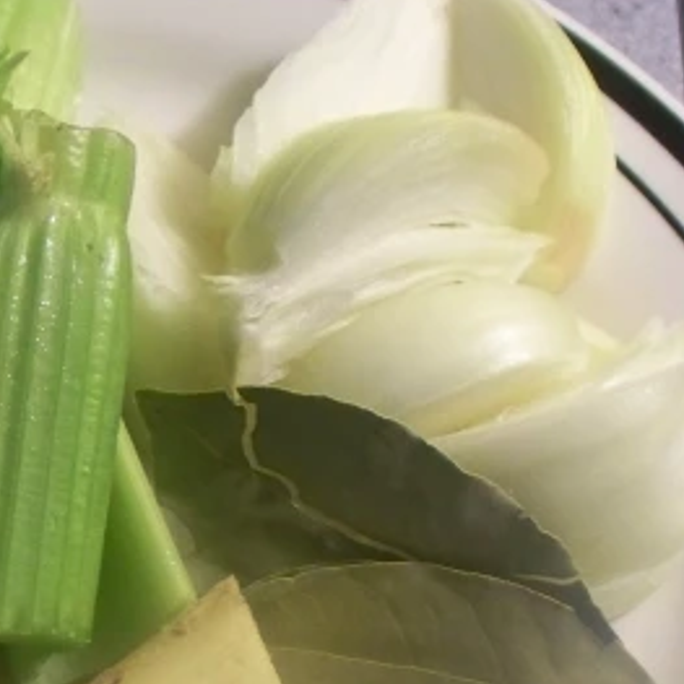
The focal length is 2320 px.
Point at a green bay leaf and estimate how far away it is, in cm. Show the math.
Location: (339, 495)
Opposite edges: (146, 438), (604, 620)
Span in pixels = √((604 - 146)² + (620 - 438)²) = 493 px
True span ≈ 7.5 cm
Distance from the camera = focal length × true span / span in pixels = 2320 × 7.5 / 493 = 35.3 cm
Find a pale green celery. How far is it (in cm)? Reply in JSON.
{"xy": [27, 394], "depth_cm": 34.2}
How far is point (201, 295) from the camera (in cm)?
36.7
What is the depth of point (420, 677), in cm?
35.5
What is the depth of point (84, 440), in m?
0.34
